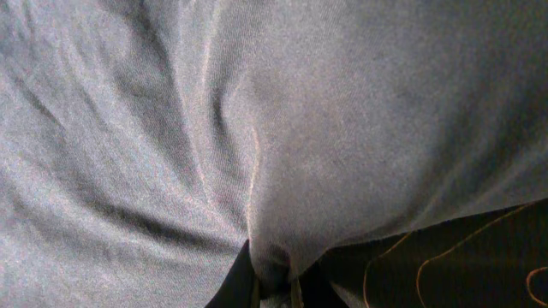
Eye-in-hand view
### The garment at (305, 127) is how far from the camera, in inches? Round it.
3

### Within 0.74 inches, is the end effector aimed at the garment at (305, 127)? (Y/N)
N

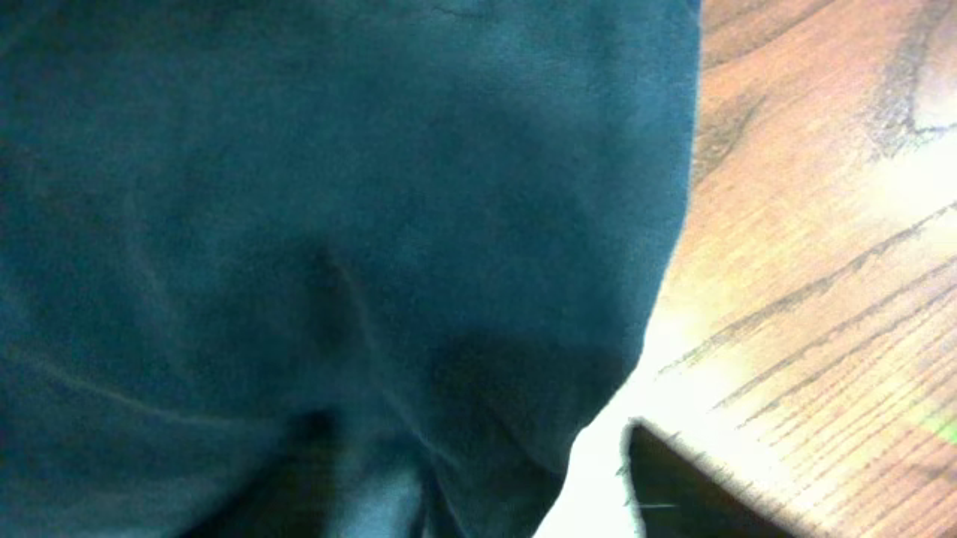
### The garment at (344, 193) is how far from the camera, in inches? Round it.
5

